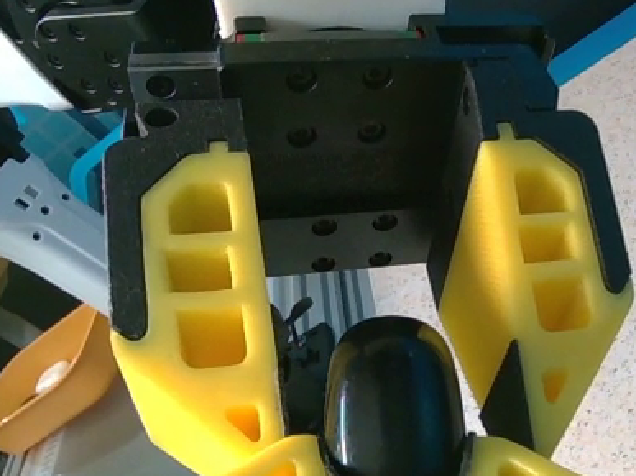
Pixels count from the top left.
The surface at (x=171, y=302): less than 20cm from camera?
yes
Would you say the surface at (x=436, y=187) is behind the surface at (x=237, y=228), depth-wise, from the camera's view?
yes
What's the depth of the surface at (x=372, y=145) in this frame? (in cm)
14.8cm
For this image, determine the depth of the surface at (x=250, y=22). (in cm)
14.8cm
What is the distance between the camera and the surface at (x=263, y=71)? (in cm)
13.3cm
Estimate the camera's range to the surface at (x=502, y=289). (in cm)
11.6cm
